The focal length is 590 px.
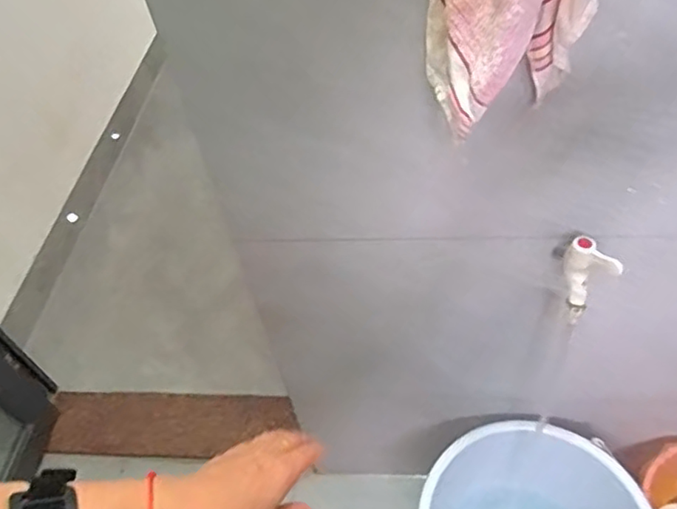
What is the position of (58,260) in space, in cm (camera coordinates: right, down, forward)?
(-78.1, 1.7, 164.2)

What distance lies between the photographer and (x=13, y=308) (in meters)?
1.48

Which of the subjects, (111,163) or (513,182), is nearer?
(513,182)

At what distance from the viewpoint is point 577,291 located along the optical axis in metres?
0.65

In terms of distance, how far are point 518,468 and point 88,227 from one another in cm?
133.5

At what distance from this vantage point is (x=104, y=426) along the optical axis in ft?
4.65

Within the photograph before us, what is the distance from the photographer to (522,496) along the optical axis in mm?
1099

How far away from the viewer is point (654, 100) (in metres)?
0.52

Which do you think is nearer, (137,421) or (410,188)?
(410,188)

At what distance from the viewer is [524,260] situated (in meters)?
0.69

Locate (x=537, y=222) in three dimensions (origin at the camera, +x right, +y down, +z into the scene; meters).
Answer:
(0.216, -0.035, 0.639)

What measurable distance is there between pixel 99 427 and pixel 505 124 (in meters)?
1.25

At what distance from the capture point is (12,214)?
4.526 ft

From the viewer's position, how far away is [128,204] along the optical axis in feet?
6.04

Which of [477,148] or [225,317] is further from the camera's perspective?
[225,317]

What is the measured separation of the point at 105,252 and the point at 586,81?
1.48 metres

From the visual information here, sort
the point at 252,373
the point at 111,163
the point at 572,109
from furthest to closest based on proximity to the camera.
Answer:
the point at 111,163 → the point at 252,373 → the point at 572,109

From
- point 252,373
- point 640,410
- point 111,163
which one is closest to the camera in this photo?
point 640,410

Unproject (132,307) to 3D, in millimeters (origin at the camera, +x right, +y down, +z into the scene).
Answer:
(-554, 142, 1587)

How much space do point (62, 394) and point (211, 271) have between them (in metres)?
0.47

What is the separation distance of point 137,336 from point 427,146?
118.4cm

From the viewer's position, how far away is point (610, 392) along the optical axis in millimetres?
976

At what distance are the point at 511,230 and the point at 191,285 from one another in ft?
3.73
